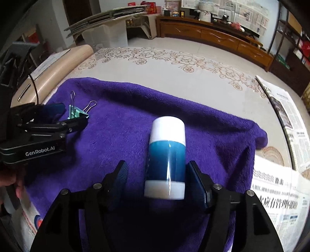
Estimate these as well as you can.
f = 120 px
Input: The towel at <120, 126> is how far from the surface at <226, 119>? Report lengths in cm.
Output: 13.1 centimetres
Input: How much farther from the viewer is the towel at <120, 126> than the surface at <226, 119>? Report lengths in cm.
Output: 3.7 centimetres
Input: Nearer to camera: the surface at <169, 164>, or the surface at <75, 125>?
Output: the surface at <169, 164>
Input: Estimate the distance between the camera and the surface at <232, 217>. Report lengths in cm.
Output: 7.2 centimetres
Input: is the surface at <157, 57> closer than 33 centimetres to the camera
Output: yes
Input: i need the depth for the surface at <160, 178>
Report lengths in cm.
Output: 8.8 centimetres
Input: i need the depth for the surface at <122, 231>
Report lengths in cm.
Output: 9.0 centimetres
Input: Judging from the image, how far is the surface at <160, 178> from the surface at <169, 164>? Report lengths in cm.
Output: 1.4 centimetres
